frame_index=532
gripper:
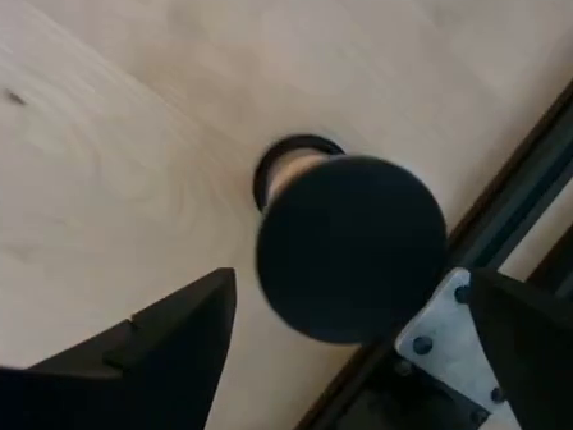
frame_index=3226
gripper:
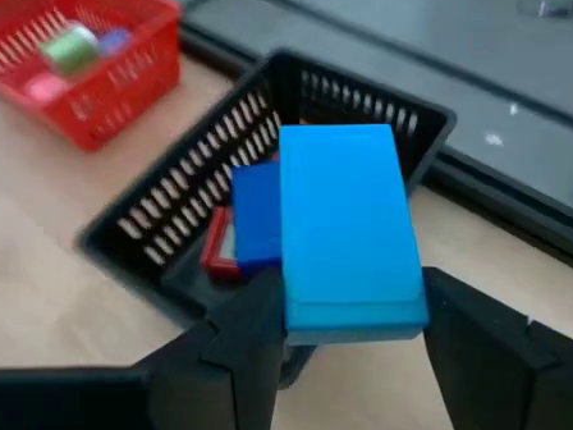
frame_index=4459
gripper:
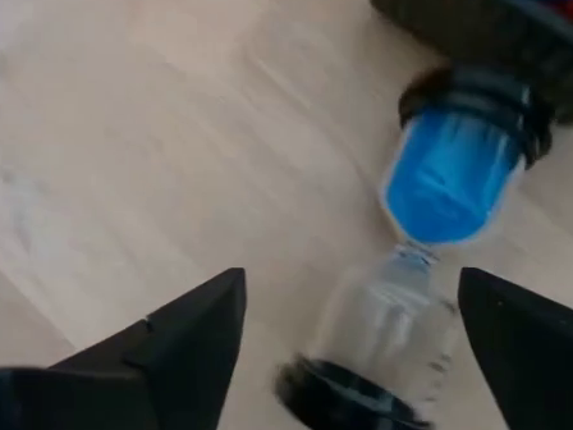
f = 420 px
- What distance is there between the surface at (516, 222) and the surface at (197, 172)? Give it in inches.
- 4.5 inches
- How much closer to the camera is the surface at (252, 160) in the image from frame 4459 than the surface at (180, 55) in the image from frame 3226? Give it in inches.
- 7.2 inches
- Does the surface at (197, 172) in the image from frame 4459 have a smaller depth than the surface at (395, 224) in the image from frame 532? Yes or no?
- no
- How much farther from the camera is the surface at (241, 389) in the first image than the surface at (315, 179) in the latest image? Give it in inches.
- 2.3 inches
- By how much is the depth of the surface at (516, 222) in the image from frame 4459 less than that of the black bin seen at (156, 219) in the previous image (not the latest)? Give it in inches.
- 2.7 inches
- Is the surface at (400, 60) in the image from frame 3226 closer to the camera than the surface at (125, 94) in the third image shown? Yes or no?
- no
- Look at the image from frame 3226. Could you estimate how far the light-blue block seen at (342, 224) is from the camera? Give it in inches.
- 4.1 inches
